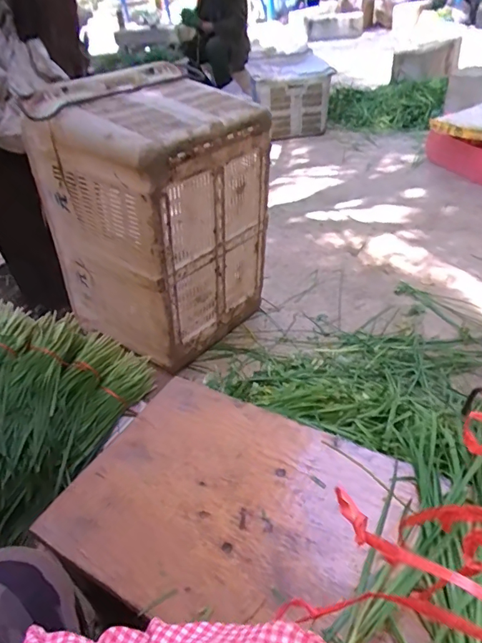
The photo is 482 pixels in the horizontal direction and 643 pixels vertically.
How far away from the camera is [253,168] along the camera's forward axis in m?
1.027

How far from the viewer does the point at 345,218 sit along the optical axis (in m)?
1.695

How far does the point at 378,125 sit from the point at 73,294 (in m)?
1.876

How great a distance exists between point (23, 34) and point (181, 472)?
3.852 feet

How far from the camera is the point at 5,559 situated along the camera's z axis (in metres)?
0.415

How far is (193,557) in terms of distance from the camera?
19.78 inches

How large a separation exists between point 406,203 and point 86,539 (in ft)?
5.269

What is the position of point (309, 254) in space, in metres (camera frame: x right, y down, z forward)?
(0.232, -0.226, 1.531)

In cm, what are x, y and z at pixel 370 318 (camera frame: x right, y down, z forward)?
(35.2, -0.8, 123.7)

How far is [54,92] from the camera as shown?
933 millimetres

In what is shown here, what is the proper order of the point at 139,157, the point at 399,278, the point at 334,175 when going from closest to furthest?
the point at 139,157
the point at 399,278
the point at 334,175

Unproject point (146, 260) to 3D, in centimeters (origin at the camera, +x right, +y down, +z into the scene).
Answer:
(-19.4, -12.5, 93.5)

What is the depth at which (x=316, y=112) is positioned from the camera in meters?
2.313

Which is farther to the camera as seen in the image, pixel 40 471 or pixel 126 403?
pixel 126 403

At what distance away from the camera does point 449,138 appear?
1793 mm

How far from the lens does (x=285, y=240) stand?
63.62 inches

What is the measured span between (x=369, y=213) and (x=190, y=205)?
98.0 centimetres

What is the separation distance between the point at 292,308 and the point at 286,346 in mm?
164

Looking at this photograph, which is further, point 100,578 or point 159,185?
point 159,185

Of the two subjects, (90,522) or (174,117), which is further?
(174,117)

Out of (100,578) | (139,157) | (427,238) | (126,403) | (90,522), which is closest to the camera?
(100,578)

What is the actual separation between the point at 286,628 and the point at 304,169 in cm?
202.8

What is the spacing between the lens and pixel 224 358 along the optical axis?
1.175 meters
